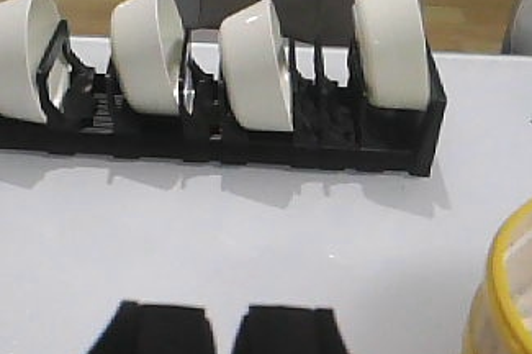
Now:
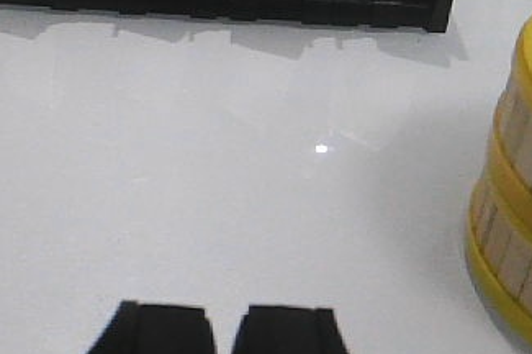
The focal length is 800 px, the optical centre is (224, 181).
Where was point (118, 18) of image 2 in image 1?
[113, 163]
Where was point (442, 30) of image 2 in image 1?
[426, 174]
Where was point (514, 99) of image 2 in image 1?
[485, 320]
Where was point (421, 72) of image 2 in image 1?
[405, 223]
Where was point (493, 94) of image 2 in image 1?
[474, 249]
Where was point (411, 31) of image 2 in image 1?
[396, 176]
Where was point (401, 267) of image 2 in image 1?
out of view
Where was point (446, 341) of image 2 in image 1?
out of view
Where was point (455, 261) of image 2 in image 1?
out of view
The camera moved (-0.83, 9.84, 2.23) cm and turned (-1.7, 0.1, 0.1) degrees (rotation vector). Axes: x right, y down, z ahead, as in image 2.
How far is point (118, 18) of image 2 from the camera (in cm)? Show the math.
Same point in image 1: (113, 163)
Lens distortion: small
With the camera's turn undone = (113, 163) rotated by (1.7, -0.1, -0.1) degrees = (111, 139)
Parallax in y = 139 - 18 = 121 px
Pixels from centre = 139 - 181 = -42 px
Depth = (focal length * move down - pixels from centre * move ahead) / parallax = (800 * 9.84 - (-42) * 2.23) / 121 = (7872 - (-93.66)) / 121 = 7965.66 / 121 = 65.8 cm
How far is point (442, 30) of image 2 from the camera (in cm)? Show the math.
Same point in image 1: (426, 174)
Lens distortion: small
With the camera's turn undone = (426, 174) rotated by (1.7, -0.1, -0.1) degrees = (425, 150)
Parallax in y = 150 - 30 = 120 px
Pixels from centre = 150 - 181 = -31 px
Depth = (focal length * move down - pixels from centre * move ahead) / parallax = (800 * 9.84 - (-31) * 2.23) / 120 = (7872 - (-69.13)) / 120 = 7941.13 / 120 = 66.2 cm
